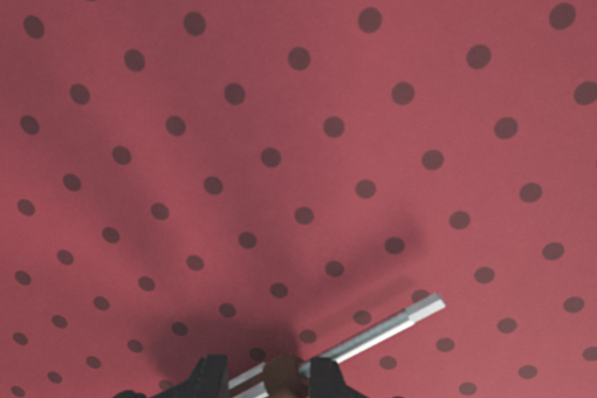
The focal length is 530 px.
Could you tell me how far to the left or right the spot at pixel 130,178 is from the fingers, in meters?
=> left by 0.039
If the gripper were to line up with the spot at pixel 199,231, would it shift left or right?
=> left
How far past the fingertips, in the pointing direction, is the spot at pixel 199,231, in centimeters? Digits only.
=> 1.5
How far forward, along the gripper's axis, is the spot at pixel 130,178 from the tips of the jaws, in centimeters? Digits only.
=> 1.6
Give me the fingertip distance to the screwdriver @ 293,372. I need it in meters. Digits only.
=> 0.009
